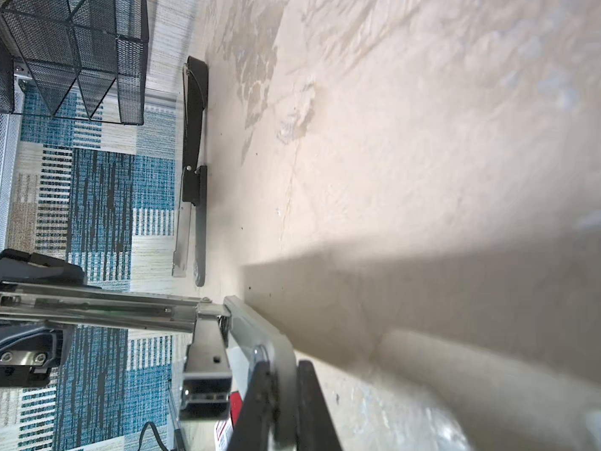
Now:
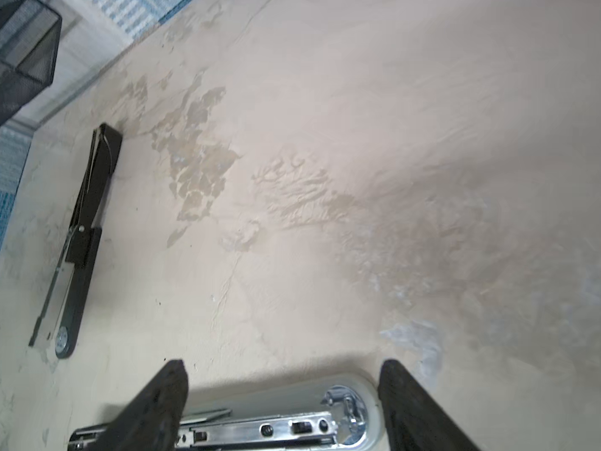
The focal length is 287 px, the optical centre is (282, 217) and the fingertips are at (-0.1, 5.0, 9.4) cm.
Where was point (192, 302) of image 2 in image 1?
[263, 221]
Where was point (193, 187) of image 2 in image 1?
[253, 80]
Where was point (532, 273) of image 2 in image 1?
out of view
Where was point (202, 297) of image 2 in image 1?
[269, 213]
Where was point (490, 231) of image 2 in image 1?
out of view
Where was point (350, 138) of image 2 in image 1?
out of view
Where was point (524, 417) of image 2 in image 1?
out of view
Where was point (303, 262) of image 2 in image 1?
[378, 115]
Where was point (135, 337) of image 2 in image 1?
[231, 268]
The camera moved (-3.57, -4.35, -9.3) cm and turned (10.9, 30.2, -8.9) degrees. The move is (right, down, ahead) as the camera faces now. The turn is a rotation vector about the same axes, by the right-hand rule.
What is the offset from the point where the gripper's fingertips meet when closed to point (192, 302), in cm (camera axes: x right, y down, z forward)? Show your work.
In image 1: (263, 221)
Lens distortion: small
Corrected for the turn = (263, 221) rotated by (-10.9, -30.2, 8.9) degrees = (81, 267)
Parallax in x = 81 - 192 = -111 px
Pixels from centre = 81 - 282 = -201 px
Depth = (focal length × move right - pixels from centre × move ahead) / parallax = (287 × (-3.57) - (-201) × (-9.3)) / (-111) = (-1024.59 - 1869.3) / (-111) = -2893.89 / (-111) = 26.1 cm
Right of the camera ≈ -8.2 cm
Down from the camera ≈ 7.3 cm
Offset = (right, down, depth) - fingertips = (-8.2, 7.3, 26.1) - (-0.1, 5.0, 9.4) = (-8.1, 2.3, 16.7) cm
If I closed now, would that point be between the fingertips? no
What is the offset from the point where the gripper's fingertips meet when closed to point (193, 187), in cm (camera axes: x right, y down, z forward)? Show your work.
In image 1: (253, 80)
Lens distortion: small
Corrected for the turn = (253, 80) rotated by (-10.9, -30.2, 8.9) degrees = (107, 108)
Parallax in x = 107 - 193 = -86 px
Pixels from centre = 107 - 282 = -175 px
Depth = (focal length × move right - pixels from centre × move ahead) / parallax = (287 × (-3.57) - (-175) × (-9.3)) / (-86) = (-1024.59 - 1627.5) / (-86) = -2652.09 / (-86) = 30.8 cm
Right of the camera ≈ -9.6 cm
Down from the camera ≈ -3.0 cm
Offset = (right, down, depth) - fingertips = (-9.6, -3.0, 30.8) - (-0.1, 5.0, 9.4) = (-9.5, -8.0, 21.4) cm
If I closed now, would that point be between the fingertips? no
